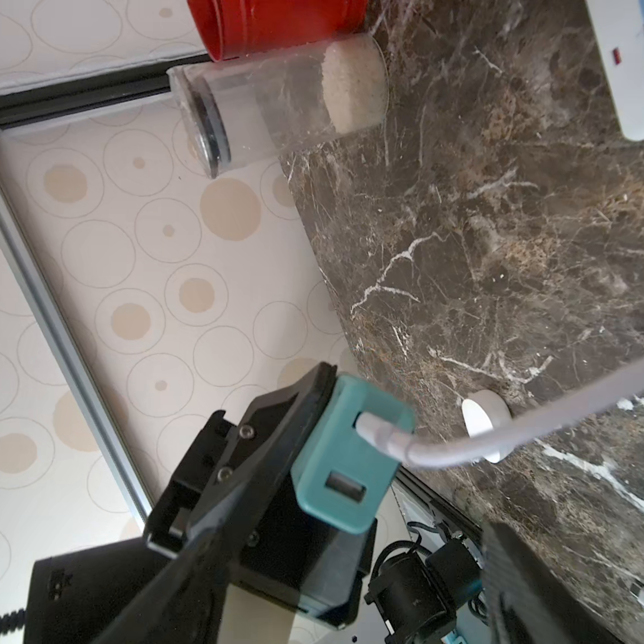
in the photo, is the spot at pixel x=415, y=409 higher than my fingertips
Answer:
Yes.
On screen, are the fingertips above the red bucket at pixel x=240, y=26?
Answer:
No.
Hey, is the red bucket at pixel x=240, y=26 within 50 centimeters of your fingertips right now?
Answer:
Yes.
